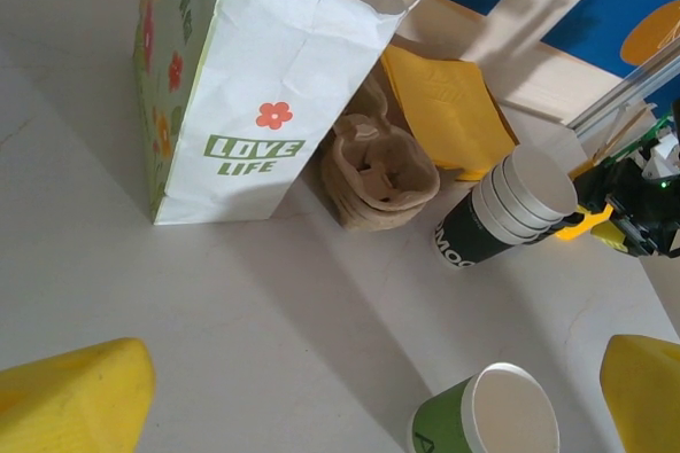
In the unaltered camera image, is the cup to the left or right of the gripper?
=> right
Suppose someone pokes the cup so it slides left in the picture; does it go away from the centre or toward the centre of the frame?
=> toward the centre
